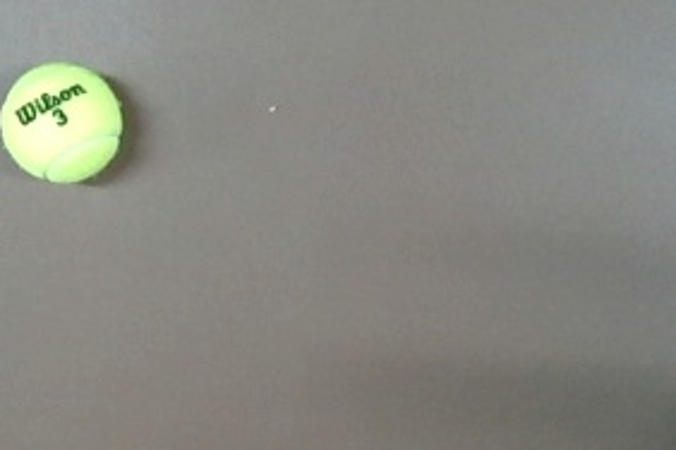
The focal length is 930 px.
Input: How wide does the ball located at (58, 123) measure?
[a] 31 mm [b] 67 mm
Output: [b] 67 mm
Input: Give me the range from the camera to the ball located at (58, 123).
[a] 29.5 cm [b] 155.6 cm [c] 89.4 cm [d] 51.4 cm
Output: [d] 51.4 cm
